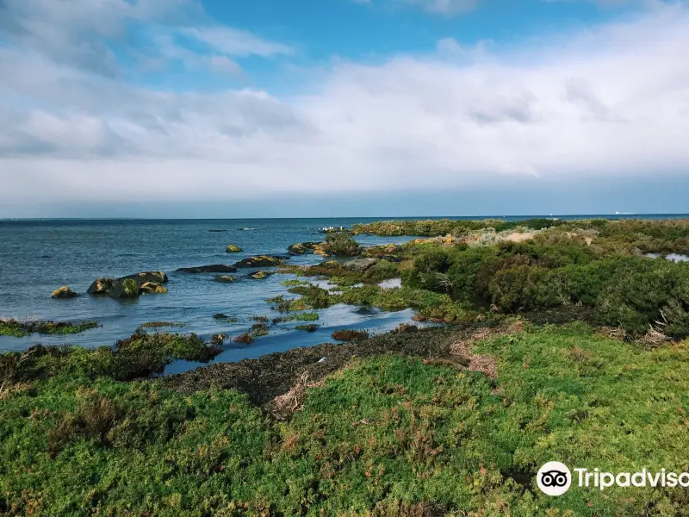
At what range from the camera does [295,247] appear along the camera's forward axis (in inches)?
2750

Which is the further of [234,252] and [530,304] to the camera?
[234,252]

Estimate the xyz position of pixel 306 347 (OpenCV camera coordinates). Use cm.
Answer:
(-148, 344, 1724)

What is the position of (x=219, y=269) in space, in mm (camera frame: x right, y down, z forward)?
(-12738, 1116, 45481)

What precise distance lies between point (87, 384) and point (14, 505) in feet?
16.9

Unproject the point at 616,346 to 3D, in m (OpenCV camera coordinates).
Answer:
(8.13, 2.65, 13.45)

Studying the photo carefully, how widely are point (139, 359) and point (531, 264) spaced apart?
21680mm

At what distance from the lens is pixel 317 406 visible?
1075 cm

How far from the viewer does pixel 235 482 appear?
8006mm

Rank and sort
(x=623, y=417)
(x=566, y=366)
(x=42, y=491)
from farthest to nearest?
(x=566, y=366), (x=623, y=417), (x=42, y=491)

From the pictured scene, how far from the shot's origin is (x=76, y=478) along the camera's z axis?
790cm

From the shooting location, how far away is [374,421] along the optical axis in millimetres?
9915

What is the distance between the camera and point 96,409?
9.87m

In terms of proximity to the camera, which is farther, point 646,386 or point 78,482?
point 646,386

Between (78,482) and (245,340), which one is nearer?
(78,482)

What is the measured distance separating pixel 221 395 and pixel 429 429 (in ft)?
17.5

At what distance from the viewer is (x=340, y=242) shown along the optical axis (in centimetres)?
6319

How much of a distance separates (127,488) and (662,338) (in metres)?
14.9

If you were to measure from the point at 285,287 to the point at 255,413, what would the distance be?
81.1 ft

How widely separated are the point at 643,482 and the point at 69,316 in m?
26.5

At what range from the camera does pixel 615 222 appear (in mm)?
72363

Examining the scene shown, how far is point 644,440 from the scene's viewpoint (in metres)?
8.24

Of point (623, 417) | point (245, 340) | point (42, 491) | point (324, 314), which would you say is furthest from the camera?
point (324, 314)
